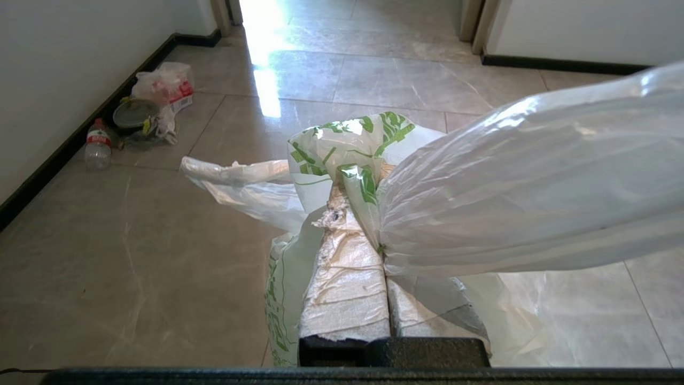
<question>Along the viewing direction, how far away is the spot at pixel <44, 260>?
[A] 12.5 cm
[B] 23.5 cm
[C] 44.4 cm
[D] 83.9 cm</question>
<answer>[D] 83.9 cm</answer>
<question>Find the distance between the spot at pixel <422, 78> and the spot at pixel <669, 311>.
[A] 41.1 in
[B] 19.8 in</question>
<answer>[A] 41.1 in</answer>
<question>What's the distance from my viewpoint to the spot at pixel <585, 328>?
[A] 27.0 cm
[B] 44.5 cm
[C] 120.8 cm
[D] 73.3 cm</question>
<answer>[D] 73.3 cm</answer>
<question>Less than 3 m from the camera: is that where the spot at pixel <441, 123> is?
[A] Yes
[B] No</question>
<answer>[A] Yes</answer>
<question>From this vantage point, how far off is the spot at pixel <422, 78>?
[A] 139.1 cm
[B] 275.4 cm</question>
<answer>[A] 139.1 cm</answer>
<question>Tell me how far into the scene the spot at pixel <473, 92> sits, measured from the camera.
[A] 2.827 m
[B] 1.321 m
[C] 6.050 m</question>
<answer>[B] 1.321 m</answer>
